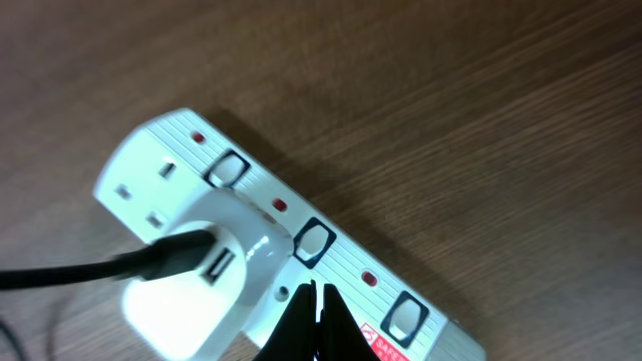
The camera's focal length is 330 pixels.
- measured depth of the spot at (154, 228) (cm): 16
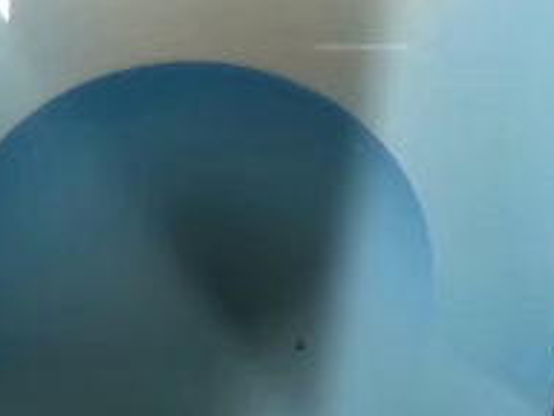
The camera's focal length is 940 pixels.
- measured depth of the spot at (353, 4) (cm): 7
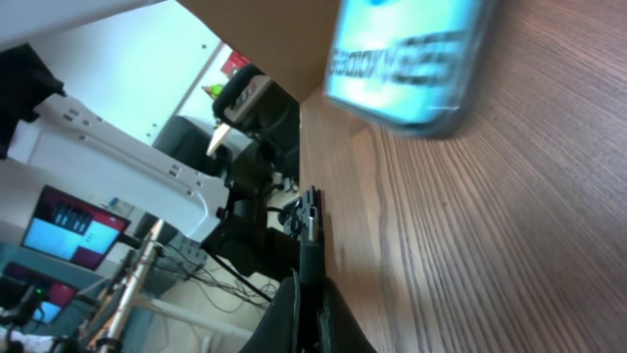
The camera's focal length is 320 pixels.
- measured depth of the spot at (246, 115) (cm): 180
